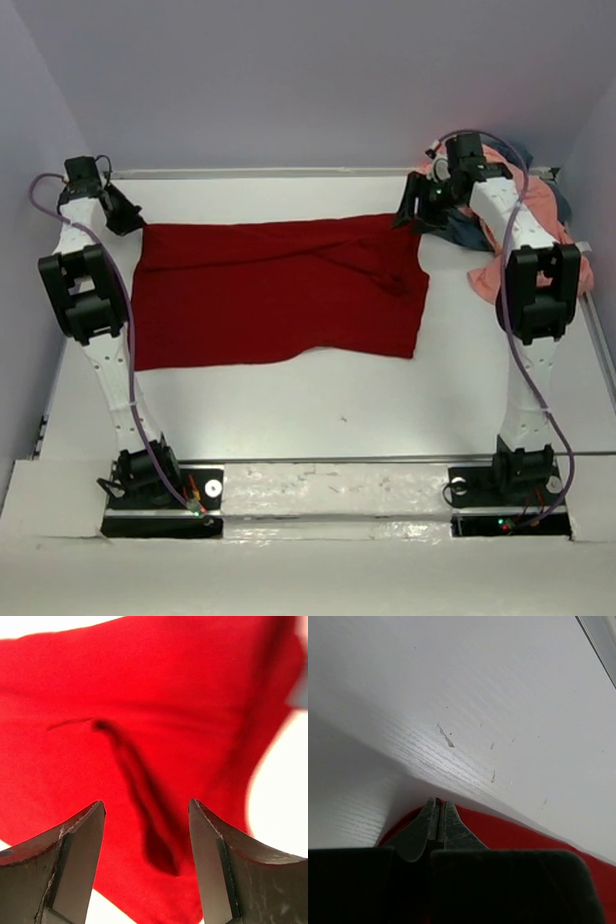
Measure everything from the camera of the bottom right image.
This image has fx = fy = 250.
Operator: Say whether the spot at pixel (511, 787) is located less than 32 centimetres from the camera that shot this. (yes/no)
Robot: Yes
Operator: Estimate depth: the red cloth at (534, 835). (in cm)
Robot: 25.1 centimetres
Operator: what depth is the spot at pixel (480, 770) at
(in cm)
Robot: 19.3 centimetres
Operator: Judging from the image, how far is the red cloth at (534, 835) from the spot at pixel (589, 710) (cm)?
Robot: 13.0 centimetres
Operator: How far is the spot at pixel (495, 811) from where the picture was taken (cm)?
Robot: 21.5 centimetres
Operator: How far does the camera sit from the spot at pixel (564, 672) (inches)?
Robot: 8.1 inches
